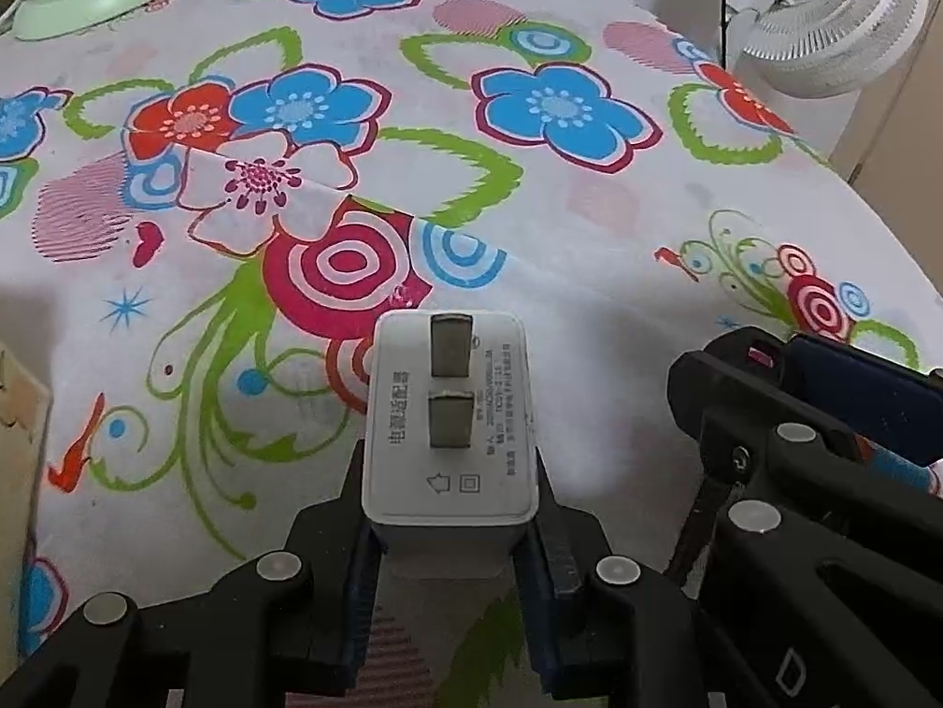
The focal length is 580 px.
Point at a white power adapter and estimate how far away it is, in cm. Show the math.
Pixel: (452, 452)
Opposite edges: (365, 443), (535, 443)
Apparent size = 535 − 365 = 170 px
Actual size ≈ 2.6 cm
Distance = focal length × actual size ÷ apparent size = 580 × 2.6 ÷ 170 = 8.9 cm
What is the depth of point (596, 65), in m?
0.264
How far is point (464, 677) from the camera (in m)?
0.108
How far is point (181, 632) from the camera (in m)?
0.066
